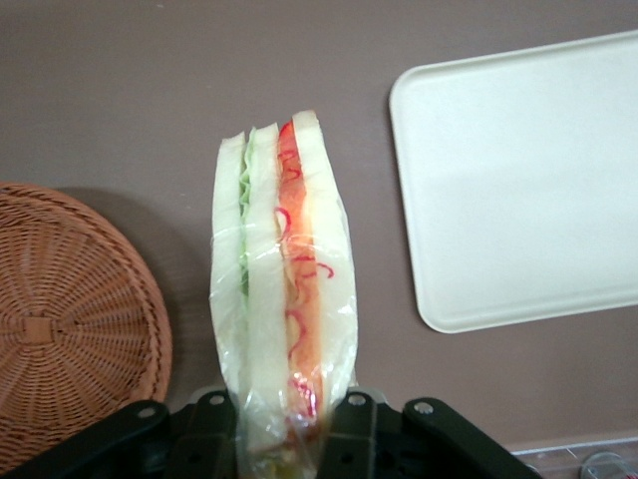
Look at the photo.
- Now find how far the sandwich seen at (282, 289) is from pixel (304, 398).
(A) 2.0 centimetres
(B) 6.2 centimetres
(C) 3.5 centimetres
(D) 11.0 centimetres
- C
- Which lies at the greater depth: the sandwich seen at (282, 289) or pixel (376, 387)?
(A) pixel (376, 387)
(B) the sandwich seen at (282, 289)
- A
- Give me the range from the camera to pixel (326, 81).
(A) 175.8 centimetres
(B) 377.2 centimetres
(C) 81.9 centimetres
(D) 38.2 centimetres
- D
